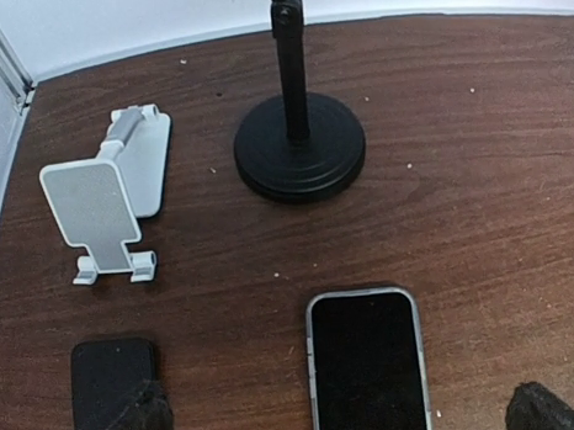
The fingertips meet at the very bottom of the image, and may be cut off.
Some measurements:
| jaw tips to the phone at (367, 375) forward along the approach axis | 12.0 cm |
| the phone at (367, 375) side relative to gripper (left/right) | right |
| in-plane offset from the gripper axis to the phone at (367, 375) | 1.8 cm right / 12.4 cm down |
